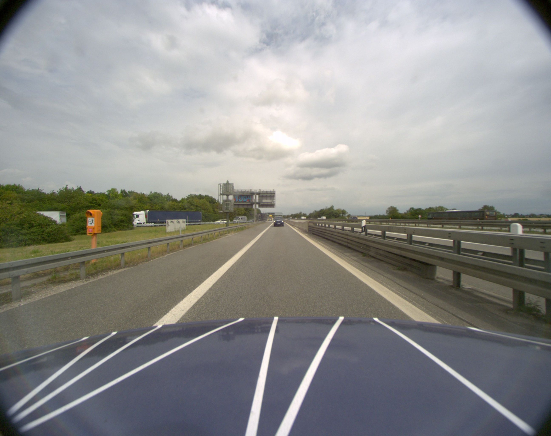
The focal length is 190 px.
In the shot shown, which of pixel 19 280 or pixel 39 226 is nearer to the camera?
pixel 19 280

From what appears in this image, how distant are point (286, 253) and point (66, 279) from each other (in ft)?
24.3

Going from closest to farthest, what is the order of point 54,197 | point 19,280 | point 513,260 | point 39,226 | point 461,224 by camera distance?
point 513,260, point 19,280, point 39,226, point 461,224, point 54,197

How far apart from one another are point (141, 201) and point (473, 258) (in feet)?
214

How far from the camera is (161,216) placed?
159 feet

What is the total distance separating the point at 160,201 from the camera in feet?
231

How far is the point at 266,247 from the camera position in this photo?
35.7 ft

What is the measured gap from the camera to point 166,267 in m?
6.72

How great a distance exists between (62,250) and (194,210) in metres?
52.4

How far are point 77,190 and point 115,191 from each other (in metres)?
17.9

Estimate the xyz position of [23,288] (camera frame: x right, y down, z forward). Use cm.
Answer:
(-676, 182, 516)

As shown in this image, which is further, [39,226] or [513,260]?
[39,226]

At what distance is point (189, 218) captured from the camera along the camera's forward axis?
4692 cm

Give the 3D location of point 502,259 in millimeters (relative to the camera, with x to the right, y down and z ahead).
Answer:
(3393, 583, 2904)

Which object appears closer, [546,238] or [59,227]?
[546,238]

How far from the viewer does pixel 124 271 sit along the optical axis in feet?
21.2

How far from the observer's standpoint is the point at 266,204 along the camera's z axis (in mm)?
65908

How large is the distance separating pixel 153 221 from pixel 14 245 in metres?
35.1

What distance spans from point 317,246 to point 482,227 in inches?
704

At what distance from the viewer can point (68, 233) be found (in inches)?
682

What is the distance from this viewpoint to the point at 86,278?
18.5 ft

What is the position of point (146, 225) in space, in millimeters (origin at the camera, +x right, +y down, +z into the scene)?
(-31040, 1314, 46260)

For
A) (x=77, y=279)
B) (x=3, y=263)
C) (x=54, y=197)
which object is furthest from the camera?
(x=54, y=197)
